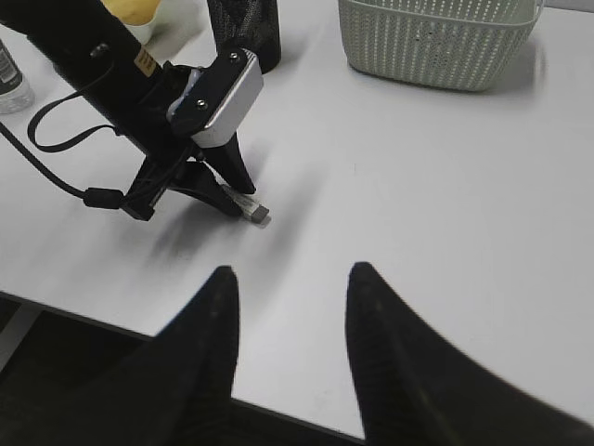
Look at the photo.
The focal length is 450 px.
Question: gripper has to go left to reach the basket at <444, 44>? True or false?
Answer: False.

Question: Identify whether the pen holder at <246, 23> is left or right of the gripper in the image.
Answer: Looks like left.

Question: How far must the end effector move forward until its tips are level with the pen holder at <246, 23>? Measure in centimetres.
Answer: About 40.0 centimetres.

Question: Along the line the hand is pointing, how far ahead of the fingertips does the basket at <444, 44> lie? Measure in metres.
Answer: About 0.351 metres.

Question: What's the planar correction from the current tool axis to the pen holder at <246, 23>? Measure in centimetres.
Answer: Move 4.0 centimetres left and 5.0 centimetres up.

